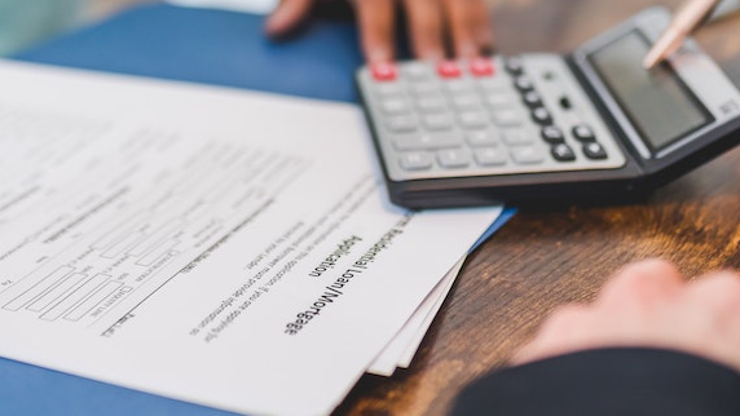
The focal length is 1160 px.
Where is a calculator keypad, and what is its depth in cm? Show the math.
Location: (485, 119)
Endpoints: (366, 106), (609, 132)
Apparent size = √((609 − 366)² + (132 − 106)²) = 244 px
Actual size ≈ 10.6 cm
Depth = focal length × actual size ÷ apparent size = 1160 × 10.6 ÷ 244 = 50.4 cm
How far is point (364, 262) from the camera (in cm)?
43.2
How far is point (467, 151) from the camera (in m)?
0.477
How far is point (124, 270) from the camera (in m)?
0.425
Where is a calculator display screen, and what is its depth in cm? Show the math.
Location: (648, 92)
Endpoints: (604, 45), (686, 133)
Apparent size = √((686 − 604)² + (133 − 45)²) = 120 px
Actual size ≈ 5.2 cm
Depth = focal length × actual size ÷ apparent size = 1160 × 5.2 ÷ 120 = 50.3 cm
